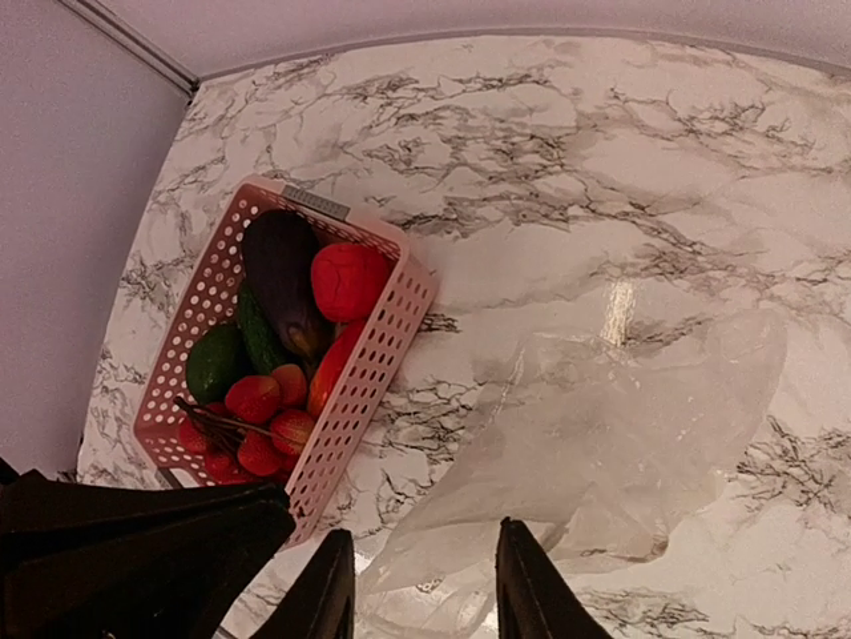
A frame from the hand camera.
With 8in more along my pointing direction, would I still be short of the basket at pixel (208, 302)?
Yes
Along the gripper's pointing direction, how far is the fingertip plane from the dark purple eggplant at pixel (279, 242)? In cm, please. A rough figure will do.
31cm or so.
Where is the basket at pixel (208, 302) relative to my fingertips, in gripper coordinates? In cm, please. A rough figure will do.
Move the gripper 20cm left, 9cm down and 33cm forward.
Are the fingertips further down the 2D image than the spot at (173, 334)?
Yes.
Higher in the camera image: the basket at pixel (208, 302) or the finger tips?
In the camera image, the basket at pixel (208, 302) appears higher than the finger tips.
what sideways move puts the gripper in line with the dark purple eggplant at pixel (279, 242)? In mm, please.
Roughly 117mm left.
